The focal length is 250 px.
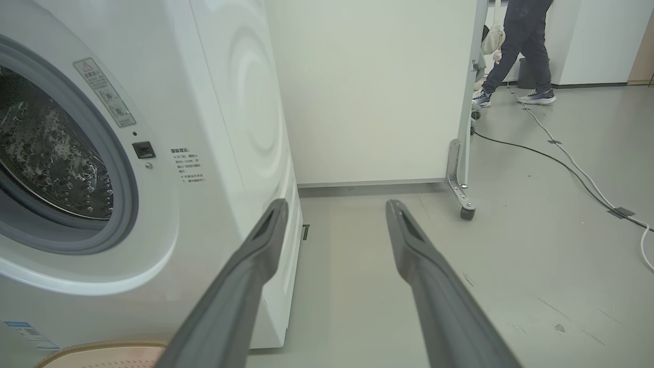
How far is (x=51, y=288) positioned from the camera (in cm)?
40.0

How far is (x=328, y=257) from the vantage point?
725 millimetres

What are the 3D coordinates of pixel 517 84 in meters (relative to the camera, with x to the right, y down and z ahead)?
(1.949, -0.999, 2.472)

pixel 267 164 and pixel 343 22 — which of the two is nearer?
pixel 267 164

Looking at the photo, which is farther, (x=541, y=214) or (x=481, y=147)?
(x=481, y=147)

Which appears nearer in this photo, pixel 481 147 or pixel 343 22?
pixel 343 22

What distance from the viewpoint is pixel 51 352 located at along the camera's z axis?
1.696ft

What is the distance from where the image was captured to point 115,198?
1.066ft

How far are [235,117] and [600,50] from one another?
3342 mm

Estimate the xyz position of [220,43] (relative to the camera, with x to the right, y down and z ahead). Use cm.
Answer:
(-13.1, -17.7, 31.4)

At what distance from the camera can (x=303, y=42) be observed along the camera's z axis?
2.332 feet

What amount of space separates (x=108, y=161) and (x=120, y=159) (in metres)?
0.02

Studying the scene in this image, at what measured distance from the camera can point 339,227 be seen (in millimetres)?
845

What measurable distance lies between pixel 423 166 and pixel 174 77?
83.2cm

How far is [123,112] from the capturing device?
0.896ft

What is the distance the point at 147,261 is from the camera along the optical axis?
385mm

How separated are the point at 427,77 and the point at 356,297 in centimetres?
65.0

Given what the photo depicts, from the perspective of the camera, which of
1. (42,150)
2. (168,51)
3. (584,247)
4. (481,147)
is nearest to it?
(168,51)

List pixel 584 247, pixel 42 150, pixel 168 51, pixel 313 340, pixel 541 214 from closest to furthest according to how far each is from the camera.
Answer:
pixel 168 51, pixel 42 150, pixel 313 340, pixel 584 247, pixel 541 214

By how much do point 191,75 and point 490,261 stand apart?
770 millimetres

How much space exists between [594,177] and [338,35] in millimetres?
1144

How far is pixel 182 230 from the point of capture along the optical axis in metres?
0.33

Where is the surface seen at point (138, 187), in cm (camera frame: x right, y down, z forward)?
(-24.3, 0.5, 32.3)
